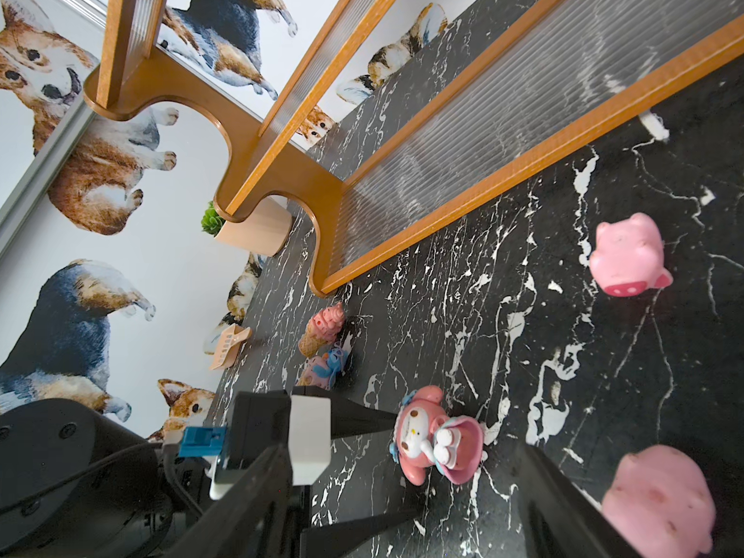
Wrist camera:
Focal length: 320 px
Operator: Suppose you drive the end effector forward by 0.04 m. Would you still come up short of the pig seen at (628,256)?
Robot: Yes
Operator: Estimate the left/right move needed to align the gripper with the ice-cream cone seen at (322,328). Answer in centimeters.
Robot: Left 9.7 cm
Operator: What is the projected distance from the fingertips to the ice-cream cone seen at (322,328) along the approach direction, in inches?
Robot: Approx. 9.9 in
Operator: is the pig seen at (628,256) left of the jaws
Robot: No
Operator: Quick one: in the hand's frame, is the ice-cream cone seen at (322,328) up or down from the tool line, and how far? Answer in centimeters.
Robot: Down 13.0 cm
